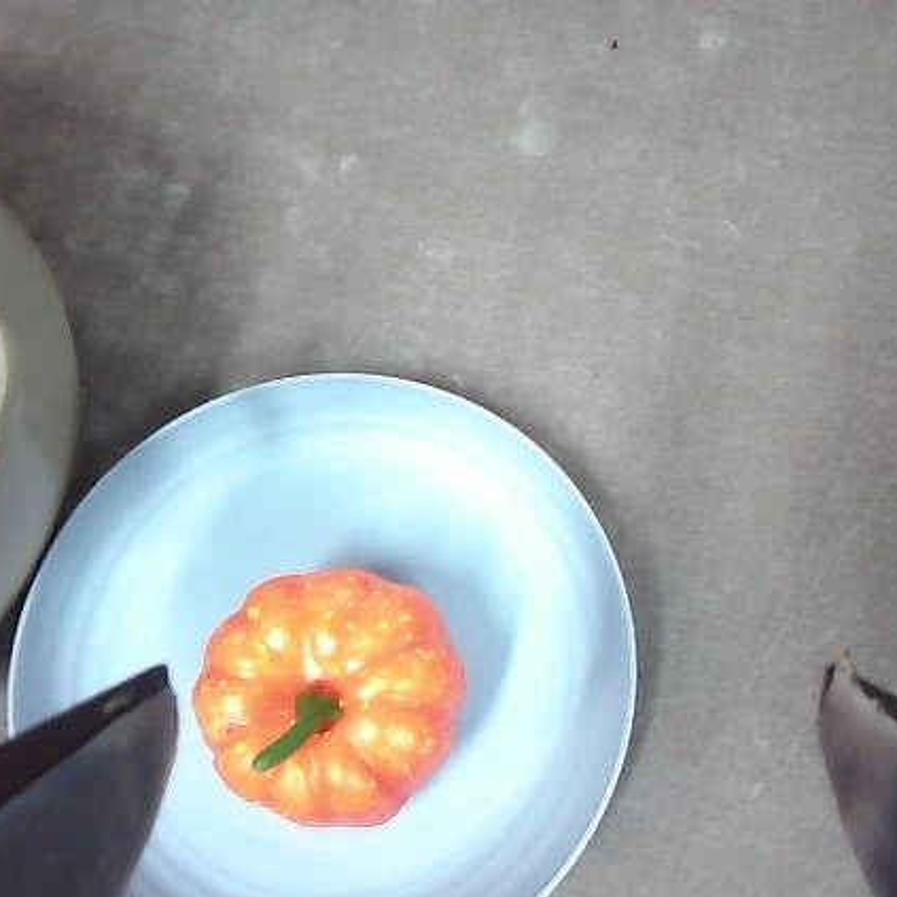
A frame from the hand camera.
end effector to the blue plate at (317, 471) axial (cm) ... 21.2
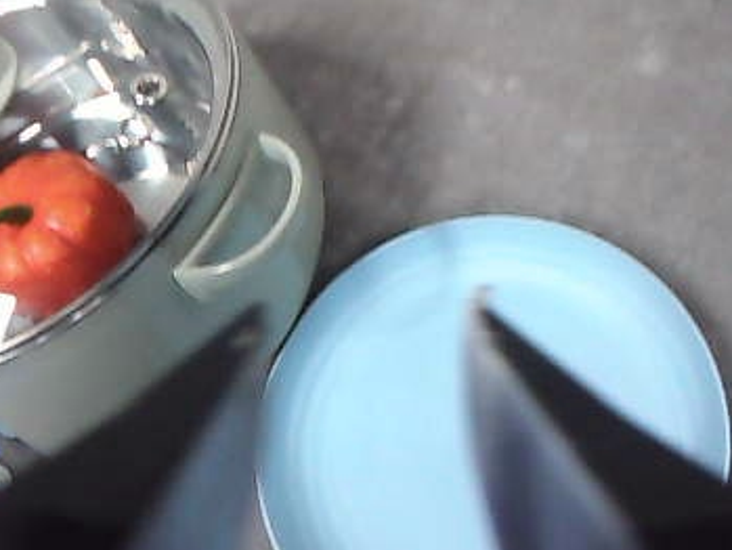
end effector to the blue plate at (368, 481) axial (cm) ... 22.3
